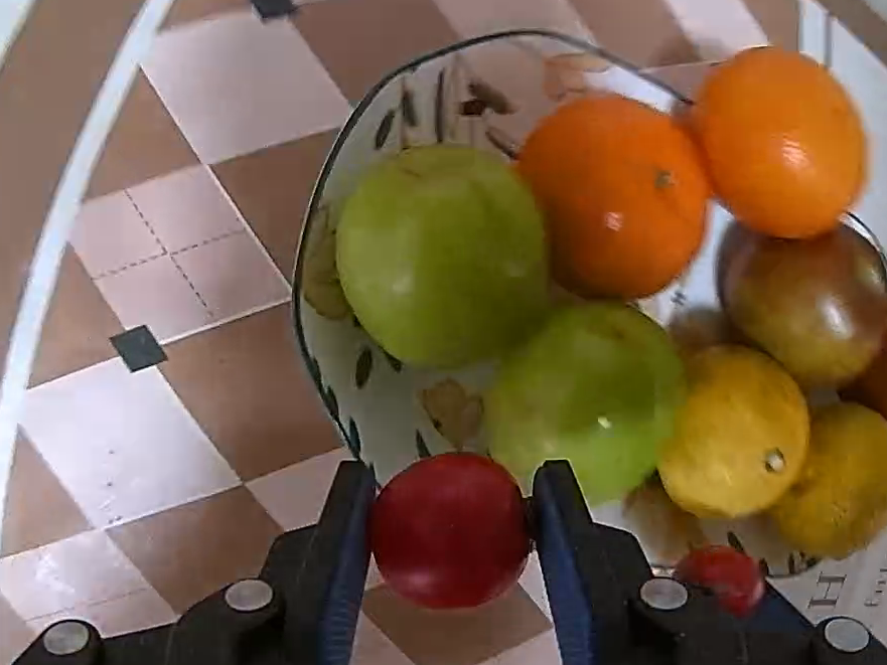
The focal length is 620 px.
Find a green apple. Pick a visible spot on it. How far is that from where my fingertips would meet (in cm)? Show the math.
Where the fingertips would meet: at (448, 476), depth ≈ 13.1 cm
Green apple: at (442, 234), depth ≈ 13.3 cm
Forward = object depth - fingertip depth = 13.3 - 13.1 = 0.2 cm
Right of the fingertips ≈ -0.1 cm
Down from the fingertips ≈ -5.2 cm
Total distance = sqrt(forward^2 + right^2 + down^2) = sqrt(0.2^2 + (-0.1)^2 + (-5.2)^2) = 5.2 cm
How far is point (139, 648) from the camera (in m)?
0.068
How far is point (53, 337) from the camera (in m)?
0.161
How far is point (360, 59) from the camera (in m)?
0.191
